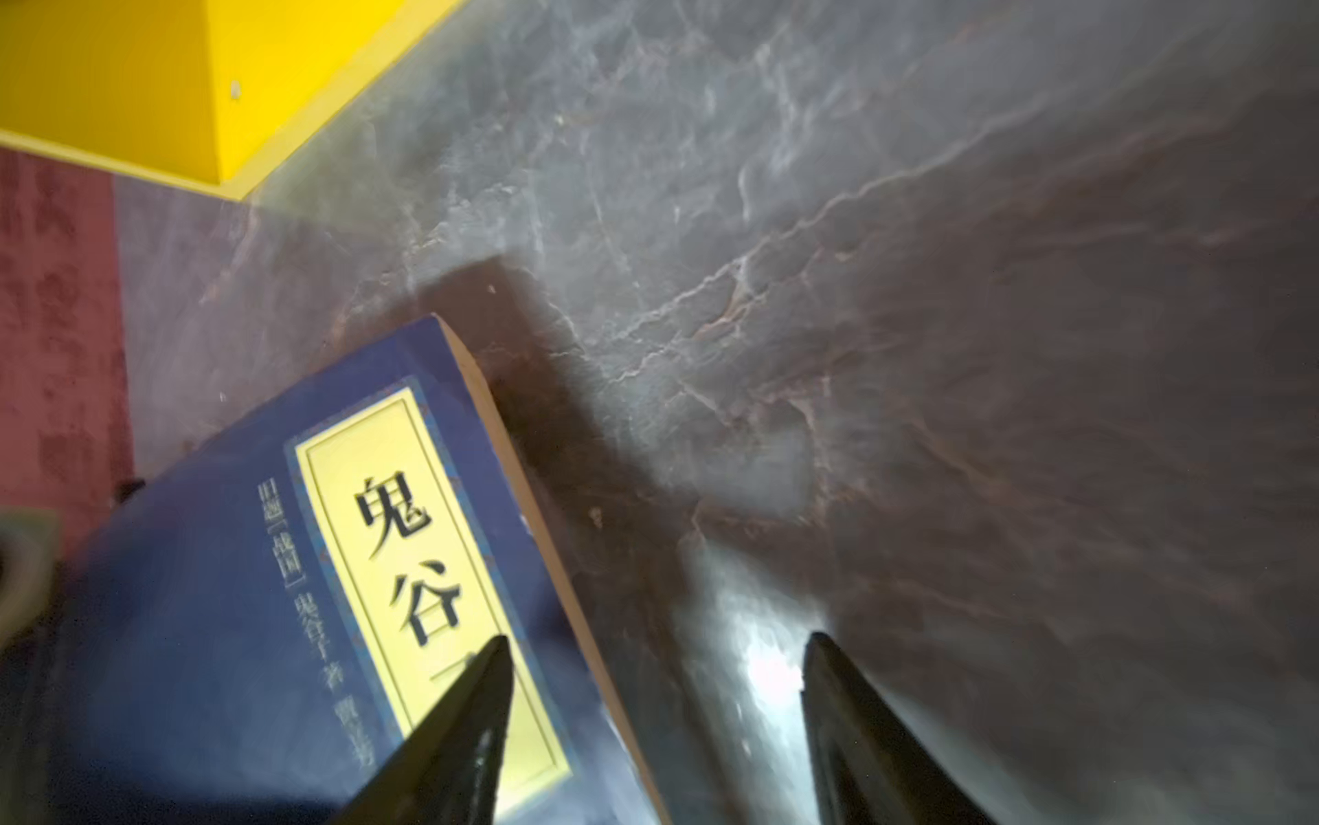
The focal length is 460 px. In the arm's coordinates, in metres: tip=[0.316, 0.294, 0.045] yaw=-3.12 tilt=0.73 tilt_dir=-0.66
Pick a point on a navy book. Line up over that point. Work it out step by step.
Navy book: pixel (213, 607)
Spot straight below the gripper: (711, 609)
Error right in the picture ≈ -0.105 m
Error up in the picture ≈ 0.001 m
Picture right, in the arm's axes = (cos(yaw), sin(yaw)) = (cos(-3.12), sin(-3.12)) = (-1.000, -0.022)
Picture up, in the arm's axes = (-sin(yaw), cos(yaw)) = (0.022, -1.000)
Move = error right × picture right + error up × picture up = -0.105 × (-1.000, -0.022) + 0.001 × (0.022, -1.000) = (0.105, 0.001) m
Goal = tip + move = (0.316, 0.294) + (0.105, 0.001) = (0.421, 0.295) m
Length of the move = √(0.105² + 0.001²) = 0.105 m
Lined up before the move (within 0.02 m)? 0.105 ≥ 0.02, so no
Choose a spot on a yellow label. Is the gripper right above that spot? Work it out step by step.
Yellow label: pixel (428, 571)
Spot straight below the gripper: (711, 609)
Error right in the picture ≈ -0.051 m
Error up in the picture ≈ 0.013 m
Picture right, in the arm's axes = (cos(yaw), sin(yaw)) = (cos(-3.12), sin(-3.12)) = (-1.000, -0.022)
Picture up, in the arm's axes = (-sin(yaw), cos(yaw)) = (0.022, -1.000)
Move = error right × picture right + error up × picture up = -0.051 × (-1.000, -0.022) + 0.013 × (0.022, -1.000) = (0.051, -0.012) m
Goal = tip + move = (0.316, 0.294) + (0.051, -0.012) = (0.367, 0.282) m
Length of the move = √(0.051² + (-0.012)²) = 0.052 m
Lined up (within 0.02 m)? 0.052 ≥ 0.02, so no
